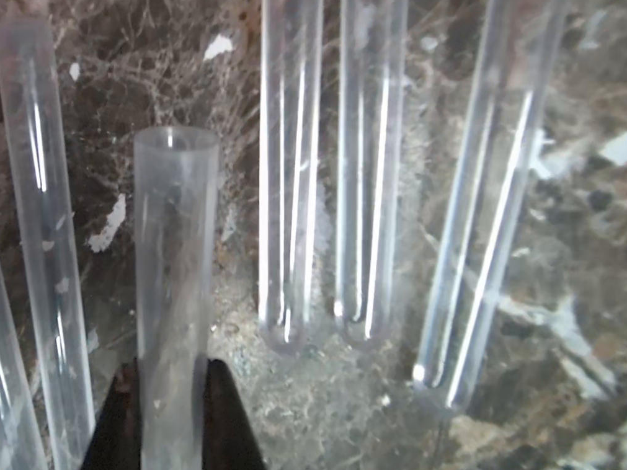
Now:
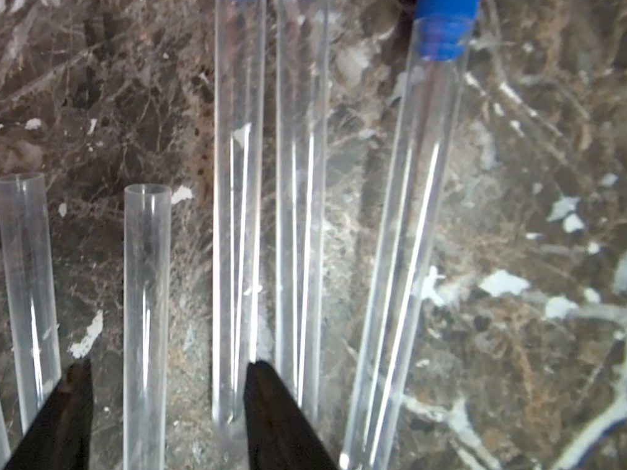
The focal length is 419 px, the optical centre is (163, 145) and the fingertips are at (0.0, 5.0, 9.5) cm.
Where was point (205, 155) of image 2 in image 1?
out of view
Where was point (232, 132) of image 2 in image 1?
out of view
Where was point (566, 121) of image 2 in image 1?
out of view
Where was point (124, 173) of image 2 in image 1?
[148, 22]
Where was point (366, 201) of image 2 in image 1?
[454, 46]
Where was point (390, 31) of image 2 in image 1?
out of view
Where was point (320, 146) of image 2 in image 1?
out of view
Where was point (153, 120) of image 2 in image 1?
out of view
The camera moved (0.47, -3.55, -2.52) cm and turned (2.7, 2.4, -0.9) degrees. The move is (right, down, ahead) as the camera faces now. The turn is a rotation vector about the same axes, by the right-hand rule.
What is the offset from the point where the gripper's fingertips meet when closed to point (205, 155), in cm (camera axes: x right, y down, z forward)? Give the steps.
In image 1: out of view, so can't triangulate
Estimated depth ~ 14.1 cm
Right of the camera = (x - centre x) * depth / focal length = (205 - 163) * 14.1 / 419 = 1.4 cm
Down from the camera = (y - centre y) * depth / focal length = (155 - 145) * 14.1 / 419 = 0.3 cm
From the fingertips = (right, down, depth) - fingertips = (1.4, 0.3, 14.1) - (0.0, 5.0, 9.5) = (1.4, -4.7, 4.6) cm
Between the fingers? no
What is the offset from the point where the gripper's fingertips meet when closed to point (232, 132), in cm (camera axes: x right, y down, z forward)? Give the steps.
In image 1: out of view, so can't triangulate
Estimated depth ~ 13.8 cm
Right of the camera = (x - centre x) * depth / focal length = (232 - 163) * 13.8 / 419 = 2.3 cm
Down from the camera = (y - centre y) * depth / focal length = (132 - 145) * 13.8 / 419 = -0.4 cm
From the fingertips = (right, down, depth) - fingertips = (2.3, -0.4, 13.8) - (0.0, 5.0, 9.5) = (2.3, -5.4, 4.3) cm
Between the fingers? no
